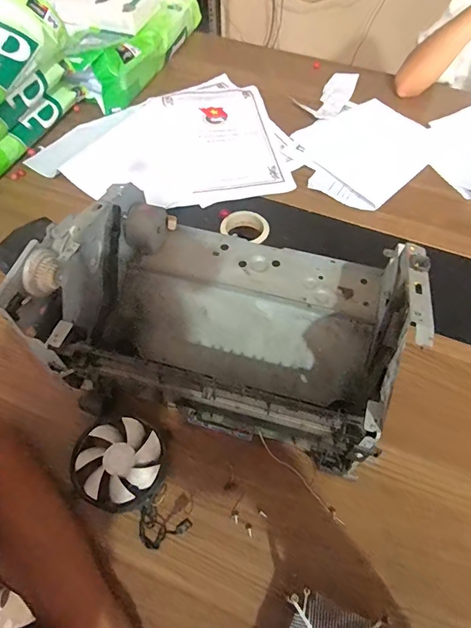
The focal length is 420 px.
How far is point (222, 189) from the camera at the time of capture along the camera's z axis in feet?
2.147

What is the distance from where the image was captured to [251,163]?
2.242ft

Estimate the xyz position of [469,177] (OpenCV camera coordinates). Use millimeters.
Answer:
(366, -214, 665)

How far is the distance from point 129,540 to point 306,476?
0.185 meters

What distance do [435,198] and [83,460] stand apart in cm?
60.1

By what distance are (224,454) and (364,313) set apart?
21.0 centimetres

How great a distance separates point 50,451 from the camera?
41.4 centimetres

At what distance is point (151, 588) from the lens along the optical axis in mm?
375

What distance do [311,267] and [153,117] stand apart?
42.9cm

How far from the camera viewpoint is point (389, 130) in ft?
2.396

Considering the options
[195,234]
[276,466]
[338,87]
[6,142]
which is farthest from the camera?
[338,87]

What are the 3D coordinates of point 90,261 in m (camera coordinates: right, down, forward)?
(-0.133, -0.048, 0.385)

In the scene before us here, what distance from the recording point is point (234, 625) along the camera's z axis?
360 millimetres

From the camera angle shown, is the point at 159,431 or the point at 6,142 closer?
the point at 159,431

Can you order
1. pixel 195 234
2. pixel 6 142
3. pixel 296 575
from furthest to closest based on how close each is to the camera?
pixel 6 142 → pixel 195 234 → pixel 296 575

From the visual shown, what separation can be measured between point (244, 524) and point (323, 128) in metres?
0.638

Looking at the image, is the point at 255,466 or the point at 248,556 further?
the point at 255,466

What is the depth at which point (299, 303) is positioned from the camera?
0.449m

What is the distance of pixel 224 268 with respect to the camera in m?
0.471

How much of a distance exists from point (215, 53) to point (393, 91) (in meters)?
0.357

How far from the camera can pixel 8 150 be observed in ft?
2.118

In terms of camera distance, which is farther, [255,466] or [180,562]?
[255,466]

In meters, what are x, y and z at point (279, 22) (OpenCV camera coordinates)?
(0.162, -1.068, 1.573)
